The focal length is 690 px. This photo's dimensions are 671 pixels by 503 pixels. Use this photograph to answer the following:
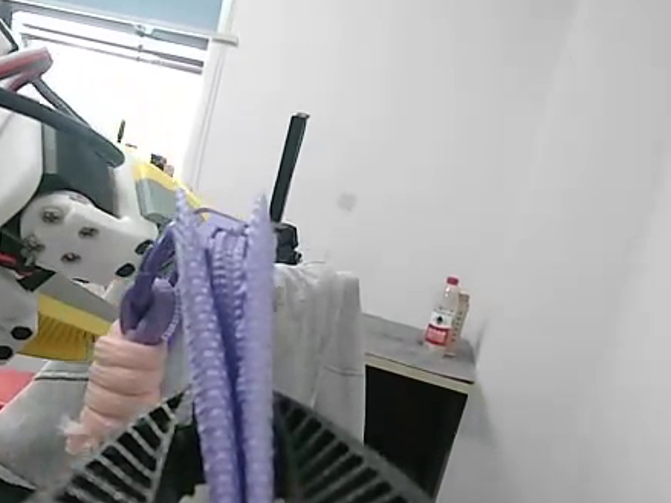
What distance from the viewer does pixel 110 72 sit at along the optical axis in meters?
2.24

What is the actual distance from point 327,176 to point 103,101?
84.6 centimetres

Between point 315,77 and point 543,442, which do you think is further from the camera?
point 315,77

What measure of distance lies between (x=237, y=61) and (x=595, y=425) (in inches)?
54.64

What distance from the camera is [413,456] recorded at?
1741mm

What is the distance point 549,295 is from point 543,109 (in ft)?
1.68

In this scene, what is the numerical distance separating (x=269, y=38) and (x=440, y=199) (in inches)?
26.99

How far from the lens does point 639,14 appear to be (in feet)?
5.16

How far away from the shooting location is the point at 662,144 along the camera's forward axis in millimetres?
1374

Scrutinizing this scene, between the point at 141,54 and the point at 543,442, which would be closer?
the point at 543,442

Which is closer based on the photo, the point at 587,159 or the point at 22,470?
the point at 22,470

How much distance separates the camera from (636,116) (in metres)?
1.48

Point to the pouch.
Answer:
[231,427]

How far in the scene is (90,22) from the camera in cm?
221.8

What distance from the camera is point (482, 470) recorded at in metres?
1.70

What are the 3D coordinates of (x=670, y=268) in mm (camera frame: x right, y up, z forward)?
(557, -30, 1213)

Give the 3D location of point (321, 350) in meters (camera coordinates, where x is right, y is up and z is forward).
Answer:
(-0.016, -0.113, 0.780)

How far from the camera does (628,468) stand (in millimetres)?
1155
